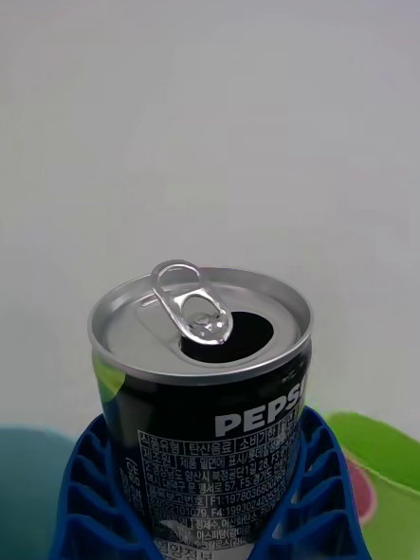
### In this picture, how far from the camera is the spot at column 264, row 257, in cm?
Approximately 41.7 centimeters.

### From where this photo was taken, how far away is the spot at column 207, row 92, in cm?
The depth is 36.7 centimeters.

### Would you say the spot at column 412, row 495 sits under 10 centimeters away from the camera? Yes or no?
No

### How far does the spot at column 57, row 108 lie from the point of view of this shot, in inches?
It's roughly 12.6 inches from the lens.

